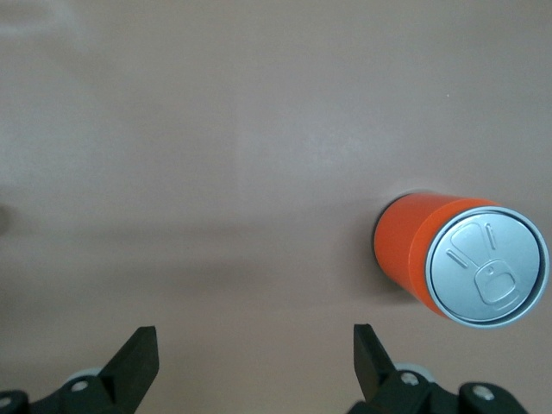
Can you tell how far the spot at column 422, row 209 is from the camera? Roughly 505 mm.
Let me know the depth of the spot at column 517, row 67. About 604 mm.
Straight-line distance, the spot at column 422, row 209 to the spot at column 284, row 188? Approximately 241 mm.
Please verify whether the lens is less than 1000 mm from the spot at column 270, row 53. yes
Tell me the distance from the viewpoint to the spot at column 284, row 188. About 622 mm from the camera.
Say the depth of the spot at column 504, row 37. 598 mm.
